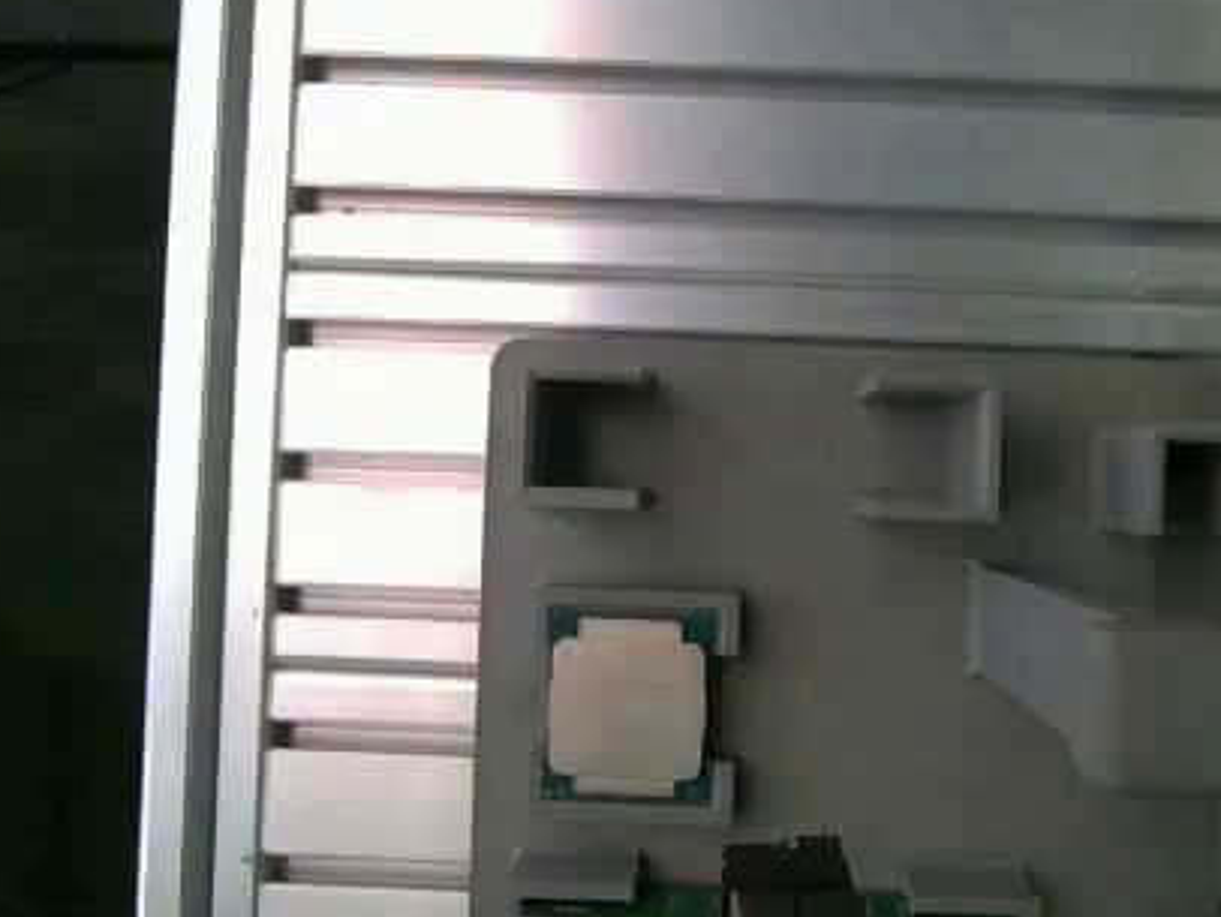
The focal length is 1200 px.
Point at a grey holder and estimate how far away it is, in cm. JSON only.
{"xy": [1153, 699], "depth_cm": 20.5}
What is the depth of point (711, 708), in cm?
34.3
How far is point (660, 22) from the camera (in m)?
0.356
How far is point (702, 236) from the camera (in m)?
0.355
